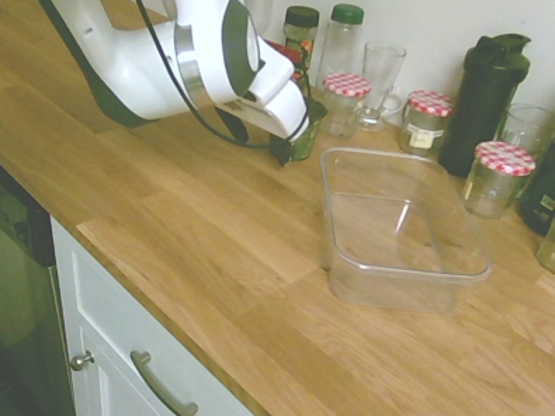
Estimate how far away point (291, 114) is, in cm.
68.7
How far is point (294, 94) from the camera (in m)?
0.681
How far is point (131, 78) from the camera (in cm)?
56.9
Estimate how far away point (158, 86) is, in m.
0.567
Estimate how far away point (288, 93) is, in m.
0.677
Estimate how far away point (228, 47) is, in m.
0.546
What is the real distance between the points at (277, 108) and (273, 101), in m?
0.010
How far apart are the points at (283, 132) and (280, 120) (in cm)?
3.6
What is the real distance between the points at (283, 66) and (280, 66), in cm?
0.3
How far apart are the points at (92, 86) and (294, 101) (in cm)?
24.7
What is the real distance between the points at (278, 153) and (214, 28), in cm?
28.2
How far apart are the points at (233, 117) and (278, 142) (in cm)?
9.8
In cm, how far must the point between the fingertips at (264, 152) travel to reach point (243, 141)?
4.1
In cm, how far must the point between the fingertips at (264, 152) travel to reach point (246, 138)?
4.1
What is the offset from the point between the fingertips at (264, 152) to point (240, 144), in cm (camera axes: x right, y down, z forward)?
-3.7, -1.5, 1.2
